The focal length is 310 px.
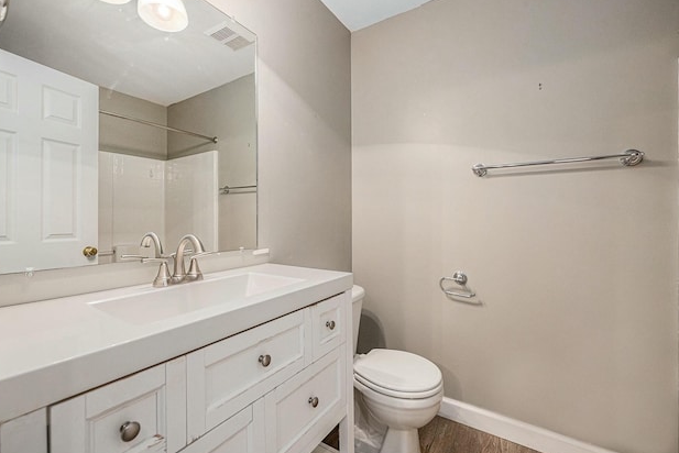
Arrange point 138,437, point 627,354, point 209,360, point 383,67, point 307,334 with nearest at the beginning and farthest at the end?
point 138,437
point 209,360
point 307,334
point 627,354
point 383,67

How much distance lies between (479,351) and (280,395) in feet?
4.07

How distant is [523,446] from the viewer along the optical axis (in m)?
1.54

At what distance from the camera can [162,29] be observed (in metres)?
1.11

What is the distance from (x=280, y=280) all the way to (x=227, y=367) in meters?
0.45

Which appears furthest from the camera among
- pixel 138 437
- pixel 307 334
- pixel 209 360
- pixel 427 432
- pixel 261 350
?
pixel 427 432

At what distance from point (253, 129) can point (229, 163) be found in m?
0.20

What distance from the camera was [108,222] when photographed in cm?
96

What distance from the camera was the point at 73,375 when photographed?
18.9 inches

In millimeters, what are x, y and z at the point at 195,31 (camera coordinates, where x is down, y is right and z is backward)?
(-744, -550, -1199)

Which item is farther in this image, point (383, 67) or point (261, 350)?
point (383, 67)

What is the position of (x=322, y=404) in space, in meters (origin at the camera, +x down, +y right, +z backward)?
(0.58, -0.06, -1.03)

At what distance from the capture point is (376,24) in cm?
199

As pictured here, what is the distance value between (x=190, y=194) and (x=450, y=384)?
165 centimetres

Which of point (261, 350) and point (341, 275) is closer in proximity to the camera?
point (261, 350)

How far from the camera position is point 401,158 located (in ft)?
6.26

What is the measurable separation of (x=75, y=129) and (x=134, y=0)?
1.59 ft

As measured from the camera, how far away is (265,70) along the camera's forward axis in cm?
144

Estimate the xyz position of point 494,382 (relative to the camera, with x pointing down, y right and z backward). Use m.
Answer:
(0.81, 0.80, -1.64)

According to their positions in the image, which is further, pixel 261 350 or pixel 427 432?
pixel 427 432

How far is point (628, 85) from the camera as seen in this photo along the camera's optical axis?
1.35 m

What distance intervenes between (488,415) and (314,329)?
1264 millimetres

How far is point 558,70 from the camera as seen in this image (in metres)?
1.48
